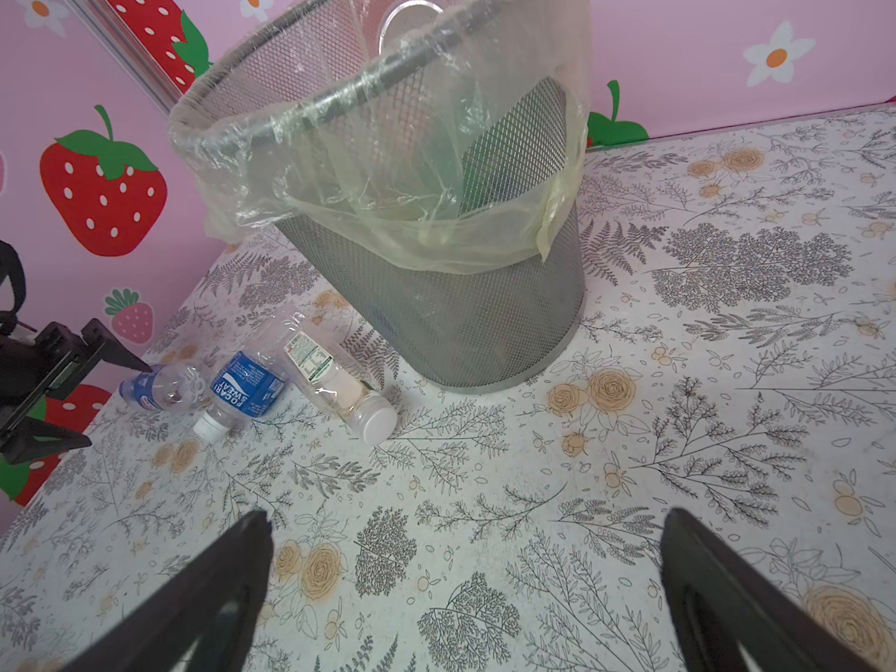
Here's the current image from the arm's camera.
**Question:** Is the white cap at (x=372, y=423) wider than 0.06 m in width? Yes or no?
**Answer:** No.

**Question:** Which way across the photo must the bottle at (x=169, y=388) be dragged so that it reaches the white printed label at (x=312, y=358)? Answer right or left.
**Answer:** Right.

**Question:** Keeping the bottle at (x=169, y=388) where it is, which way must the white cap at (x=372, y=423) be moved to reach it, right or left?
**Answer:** Left.

